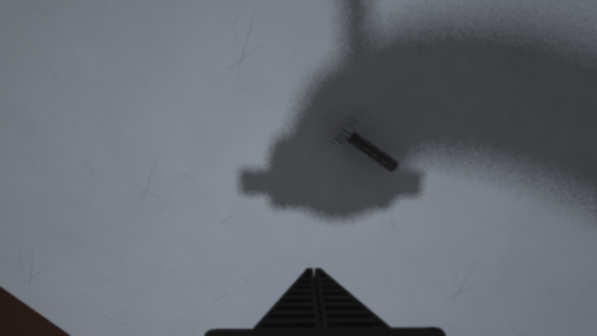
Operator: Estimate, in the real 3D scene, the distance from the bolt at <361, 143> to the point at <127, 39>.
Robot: 14.7 cm.
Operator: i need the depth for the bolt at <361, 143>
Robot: 16.7 cm.
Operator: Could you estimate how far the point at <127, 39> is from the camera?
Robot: 16.4 cm.
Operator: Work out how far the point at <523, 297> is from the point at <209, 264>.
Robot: 23.2 cm.
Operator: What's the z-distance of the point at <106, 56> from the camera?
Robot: 16.7 cm.
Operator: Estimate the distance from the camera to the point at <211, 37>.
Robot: 16.4 cm.
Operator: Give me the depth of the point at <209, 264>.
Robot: 20.5 cm.
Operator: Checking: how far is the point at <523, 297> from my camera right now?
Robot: 21.2 cm.
